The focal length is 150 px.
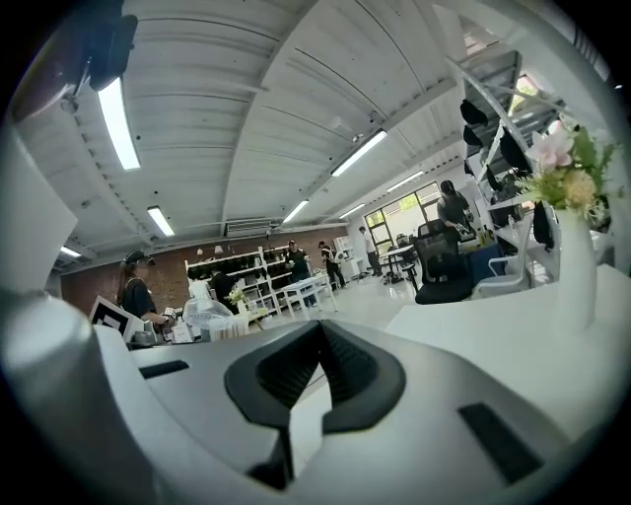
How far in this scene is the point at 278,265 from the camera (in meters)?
4.091

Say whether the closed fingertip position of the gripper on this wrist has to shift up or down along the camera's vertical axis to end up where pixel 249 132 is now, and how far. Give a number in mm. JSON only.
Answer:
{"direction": "up", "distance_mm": 1612}

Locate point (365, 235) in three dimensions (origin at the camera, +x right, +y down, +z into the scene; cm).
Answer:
(144.1, -45.9, 455.5)

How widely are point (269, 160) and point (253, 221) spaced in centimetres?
211.7

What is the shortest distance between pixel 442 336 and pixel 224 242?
4.609 metres

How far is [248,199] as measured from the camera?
3.146m

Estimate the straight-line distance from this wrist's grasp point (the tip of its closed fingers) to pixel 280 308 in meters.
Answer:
4.143

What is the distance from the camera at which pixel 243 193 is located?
2.860 m

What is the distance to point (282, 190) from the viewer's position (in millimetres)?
3276

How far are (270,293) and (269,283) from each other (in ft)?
0.881

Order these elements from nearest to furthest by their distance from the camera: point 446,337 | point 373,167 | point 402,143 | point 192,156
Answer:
point 446,337, point 192,156, point 402,143, point 373,167

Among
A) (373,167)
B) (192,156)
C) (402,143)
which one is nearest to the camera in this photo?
(192,156)

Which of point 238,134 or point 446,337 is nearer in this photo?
point 446,337

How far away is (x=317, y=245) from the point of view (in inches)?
191.53

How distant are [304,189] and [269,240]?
1818 millimetres

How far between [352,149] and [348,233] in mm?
3008

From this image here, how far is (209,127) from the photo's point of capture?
1.243m

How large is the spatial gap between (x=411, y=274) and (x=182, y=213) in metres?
4.245

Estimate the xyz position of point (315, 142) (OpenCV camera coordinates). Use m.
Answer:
(-0.073, -1.750, 2.120)

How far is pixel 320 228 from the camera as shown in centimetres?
504.9

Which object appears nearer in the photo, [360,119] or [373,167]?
[360,119]

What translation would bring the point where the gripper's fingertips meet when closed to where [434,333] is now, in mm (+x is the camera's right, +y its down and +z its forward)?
(324, 180, 212)

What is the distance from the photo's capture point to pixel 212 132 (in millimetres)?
1328

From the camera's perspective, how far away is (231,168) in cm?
195.1

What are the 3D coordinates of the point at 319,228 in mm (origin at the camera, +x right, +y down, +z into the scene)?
(16, -733, 5026)

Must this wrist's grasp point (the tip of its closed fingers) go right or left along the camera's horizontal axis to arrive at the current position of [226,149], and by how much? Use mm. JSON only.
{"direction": "left", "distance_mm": 1320}

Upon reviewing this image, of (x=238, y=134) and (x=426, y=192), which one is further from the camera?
(x=426, y=192)
